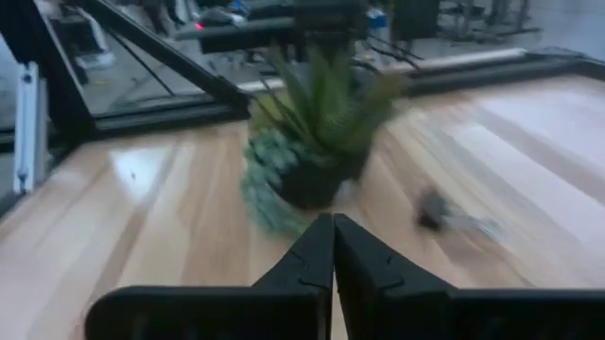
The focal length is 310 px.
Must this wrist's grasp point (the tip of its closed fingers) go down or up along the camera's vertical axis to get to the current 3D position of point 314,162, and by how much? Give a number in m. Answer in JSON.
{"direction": "up", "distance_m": 0.025}

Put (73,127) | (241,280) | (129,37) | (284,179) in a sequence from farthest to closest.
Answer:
(73,127) > (129,37) > (284,179) > (241,280)

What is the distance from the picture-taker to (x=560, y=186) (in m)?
0.250

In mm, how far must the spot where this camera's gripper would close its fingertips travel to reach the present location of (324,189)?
128

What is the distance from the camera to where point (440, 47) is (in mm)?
3789

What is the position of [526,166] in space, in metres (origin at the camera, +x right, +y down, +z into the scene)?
(0.203, -0.005, 0.278)

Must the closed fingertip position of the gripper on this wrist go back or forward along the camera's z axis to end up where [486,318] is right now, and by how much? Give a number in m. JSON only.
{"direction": "back", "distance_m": 0.073}

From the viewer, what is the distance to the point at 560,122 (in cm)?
34.3

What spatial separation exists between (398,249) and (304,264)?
0.161 metres

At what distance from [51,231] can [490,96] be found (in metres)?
0.527

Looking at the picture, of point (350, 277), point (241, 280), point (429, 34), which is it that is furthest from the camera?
point (429, 34)

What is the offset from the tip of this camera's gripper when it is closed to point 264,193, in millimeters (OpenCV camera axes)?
(-40, -3, 115)

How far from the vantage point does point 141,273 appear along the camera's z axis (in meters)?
0.215

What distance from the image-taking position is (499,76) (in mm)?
459

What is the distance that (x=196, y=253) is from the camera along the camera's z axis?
0.743 ft

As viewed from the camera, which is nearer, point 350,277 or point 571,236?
point 350,277

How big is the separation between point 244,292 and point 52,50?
468 mm

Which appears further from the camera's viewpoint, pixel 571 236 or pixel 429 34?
pixel 429 34

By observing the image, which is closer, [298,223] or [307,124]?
[307,124]

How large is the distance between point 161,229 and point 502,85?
0.495 m

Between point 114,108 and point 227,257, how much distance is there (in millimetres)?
356

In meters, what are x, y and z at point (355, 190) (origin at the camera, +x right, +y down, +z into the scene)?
(0.046, 0.016, 0.273)

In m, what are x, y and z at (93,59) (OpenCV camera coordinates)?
(-2.851, -1.534, 4.111)

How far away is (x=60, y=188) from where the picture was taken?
32.7 cm

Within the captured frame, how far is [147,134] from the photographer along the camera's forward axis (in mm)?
426

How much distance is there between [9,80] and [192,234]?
1.026 ft

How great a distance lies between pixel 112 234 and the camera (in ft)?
0.832
